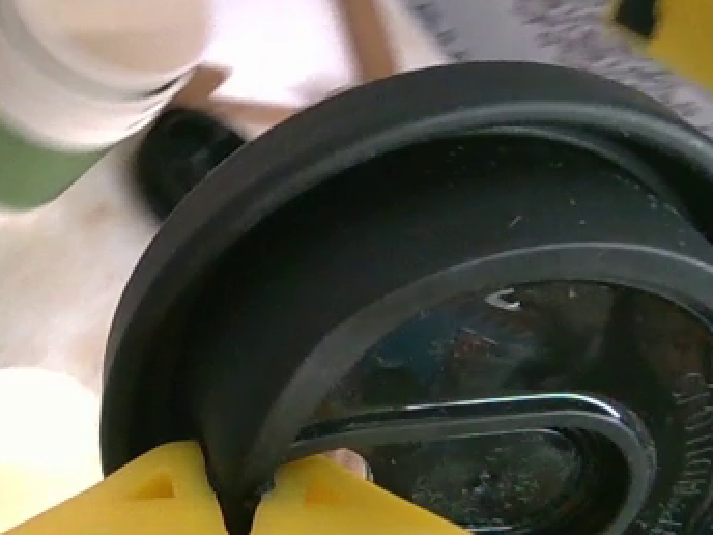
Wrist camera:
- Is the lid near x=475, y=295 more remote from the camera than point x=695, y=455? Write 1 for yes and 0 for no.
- 0
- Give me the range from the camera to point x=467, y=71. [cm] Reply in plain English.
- Along the camera's viewing axis, point x=467, y=71 is 8.5 cm out.
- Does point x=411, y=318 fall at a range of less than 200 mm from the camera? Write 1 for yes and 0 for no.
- 1
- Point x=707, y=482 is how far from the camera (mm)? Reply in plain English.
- The estimated depth of point x=707, y=482 from the camera is 109 mm.
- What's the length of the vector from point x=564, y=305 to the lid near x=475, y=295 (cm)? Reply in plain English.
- Taking depth into account, point x=564, y=305 and the lid near x=475, y=295 are 1.1 cm apart.
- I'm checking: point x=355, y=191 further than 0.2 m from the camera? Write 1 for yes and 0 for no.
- 0
